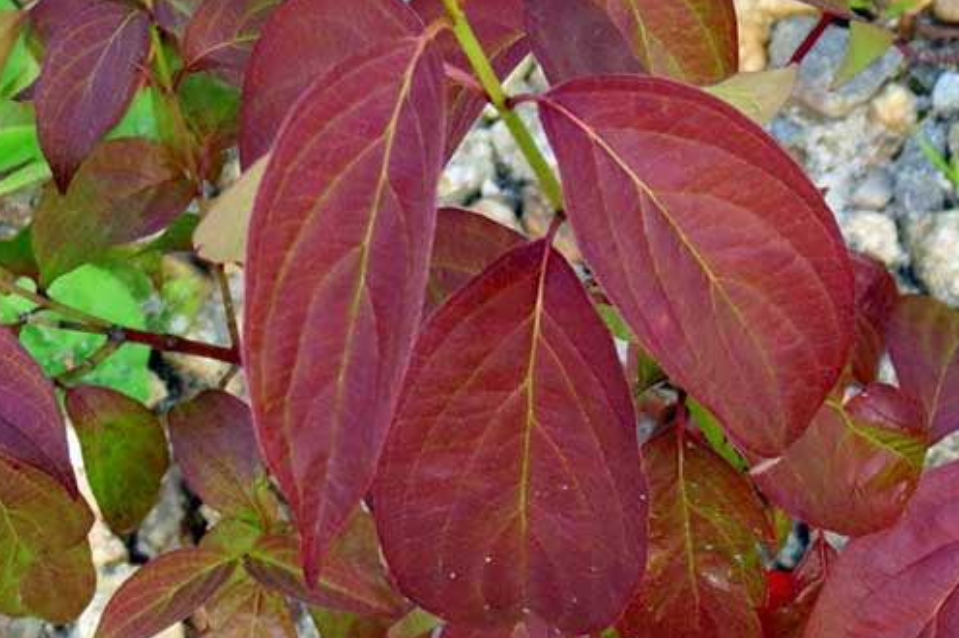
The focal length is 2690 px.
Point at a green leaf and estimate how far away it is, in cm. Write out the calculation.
Pixel: (118, 453)
Edges: (99, 387), (138, 526)
Span in the image = √((138 - 99)² + (526 - 387)²) = 144 px
True span ≈ 2.8 cm
Depth = focal length · true span / span in the image = 2690 · 2.8 / 144 = 52.3 cm
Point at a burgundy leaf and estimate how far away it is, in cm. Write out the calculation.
Pixel: (341, 277)
Edges: (310, 579), (379, 45)
Span in the image = √((379 - 310)² + (579 - 45)²) = 538 px
True span ≈ 7.4 cm
Depth = focal length · true span / span in the image = 2690 · 7.4 / 538 = 37.0 cm
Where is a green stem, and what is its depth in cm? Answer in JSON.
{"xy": [497, 91], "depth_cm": 39.7}
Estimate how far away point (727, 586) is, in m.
0.47
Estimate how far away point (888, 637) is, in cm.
45.4
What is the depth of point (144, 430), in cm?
52.9
